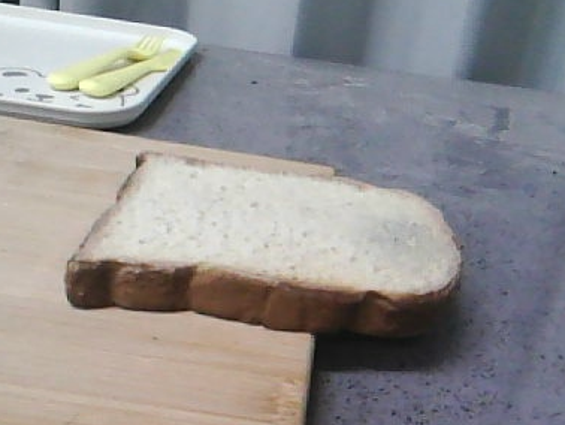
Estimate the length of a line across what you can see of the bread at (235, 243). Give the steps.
Actual size ≈ 13.5 cm
Edges: (92, 227), (459, 268)
Apparent size = √((459 - 92)² + (268 - 227)²) = 369 px
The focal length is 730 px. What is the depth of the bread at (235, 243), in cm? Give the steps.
Depth = focal length · actual size / apparent size = 730 · 13.5 / 369 = 26.7 cm
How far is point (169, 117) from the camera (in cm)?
49.6
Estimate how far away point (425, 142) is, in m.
0.518
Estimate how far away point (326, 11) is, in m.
0.707
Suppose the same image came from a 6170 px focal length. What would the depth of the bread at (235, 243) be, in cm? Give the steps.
Depth = focal length · actual size / apparent size = 6170 · 13.5 / 369 = 225.7 cm
